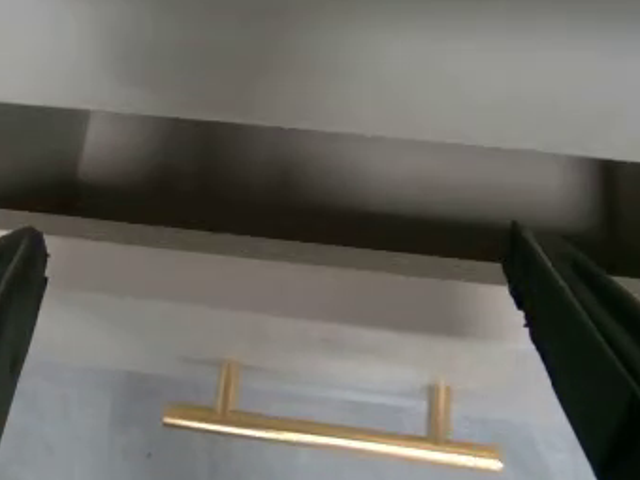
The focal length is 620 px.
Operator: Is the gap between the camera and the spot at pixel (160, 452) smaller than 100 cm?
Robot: Yes.
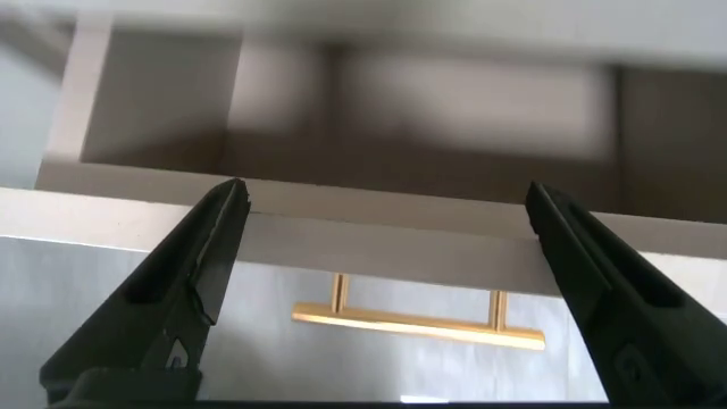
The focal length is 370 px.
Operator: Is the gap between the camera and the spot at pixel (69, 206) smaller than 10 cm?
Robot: No.
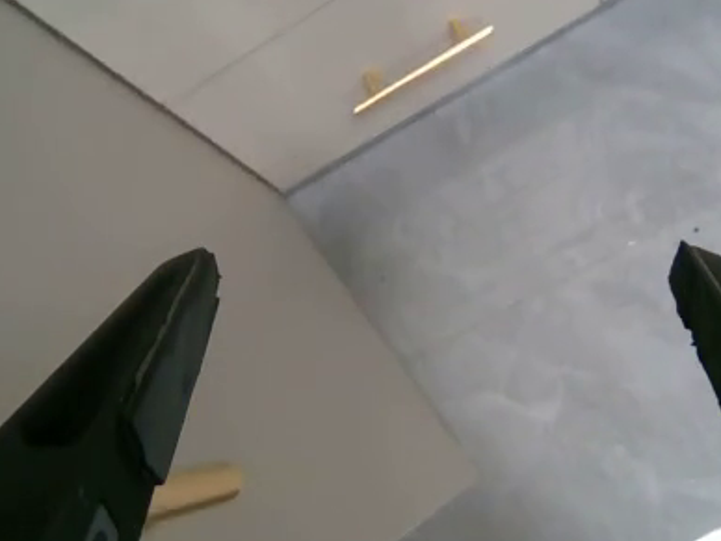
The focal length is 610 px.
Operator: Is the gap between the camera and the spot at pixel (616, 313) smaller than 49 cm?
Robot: No.
